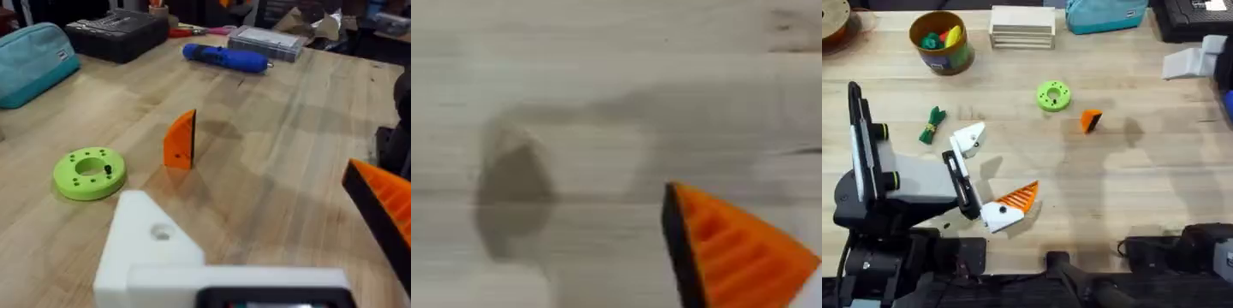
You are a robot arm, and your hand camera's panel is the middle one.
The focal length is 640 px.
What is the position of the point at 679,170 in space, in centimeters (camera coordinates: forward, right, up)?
(40.1, 3.7, -1.0)

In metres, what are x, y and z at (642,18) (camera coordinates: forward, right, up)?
(0.400, 0.015, 0.083)

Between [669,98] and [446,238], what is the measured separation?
162 millimetres

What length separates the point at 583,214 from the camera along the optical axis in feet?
1.301

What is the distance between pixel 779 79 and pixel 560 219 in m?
0.155

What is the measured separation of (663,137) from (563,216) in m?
0.077

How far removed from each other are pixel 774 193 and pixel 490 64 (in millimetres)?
188

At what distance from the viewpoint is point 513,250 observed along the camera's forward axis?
1.290 feet

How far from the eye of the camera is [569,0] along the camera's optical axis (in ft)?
1.300

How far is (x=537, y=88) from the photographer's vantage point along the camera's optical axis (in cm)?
39.5

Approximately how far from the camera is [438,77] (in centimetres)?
39.0

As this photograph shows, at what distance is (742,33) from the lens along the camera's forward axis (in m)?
0.404

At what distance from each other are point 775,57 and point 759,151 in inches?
2.26

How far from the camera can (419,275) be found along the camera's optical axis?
15.31 inches

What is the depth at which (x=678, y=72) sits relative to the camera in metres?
0.401

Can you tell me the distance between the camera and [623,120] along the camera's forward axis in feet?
1.308

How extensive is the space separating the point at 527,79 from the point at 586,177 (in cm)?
7.1

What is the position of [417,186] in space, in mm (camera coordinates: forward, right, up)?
(389, -125, -20)
